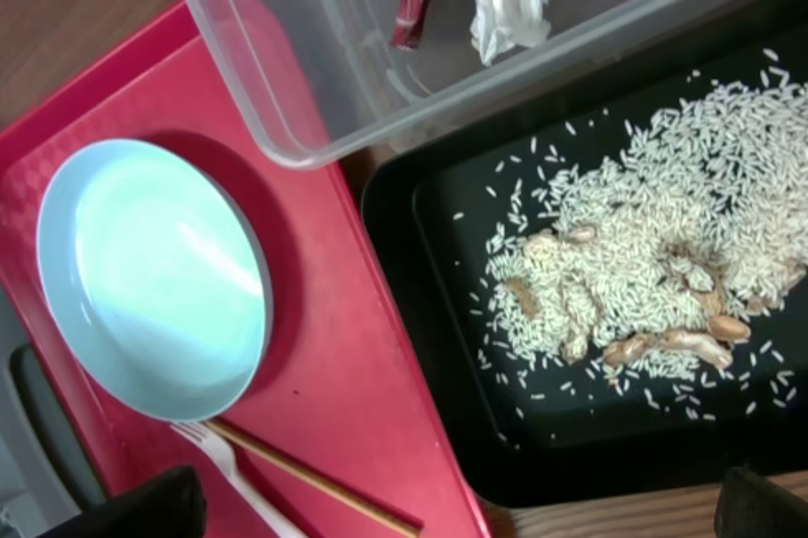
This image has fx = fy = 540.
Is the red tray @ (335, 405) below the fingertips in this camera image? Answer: no
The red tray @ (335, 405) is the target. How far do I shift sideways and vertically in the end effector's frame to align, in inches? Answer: 3.2 in to the left, then 5.3 in down
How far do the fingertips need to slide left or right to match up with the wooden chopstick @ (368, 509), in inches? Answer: 2.4 in to the left
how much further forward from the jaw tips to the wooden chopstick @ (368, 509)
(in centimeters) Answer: about 18.9 cm
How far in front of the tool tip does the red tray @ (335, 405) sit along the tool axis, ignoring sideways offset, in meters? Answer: about 0.209 m
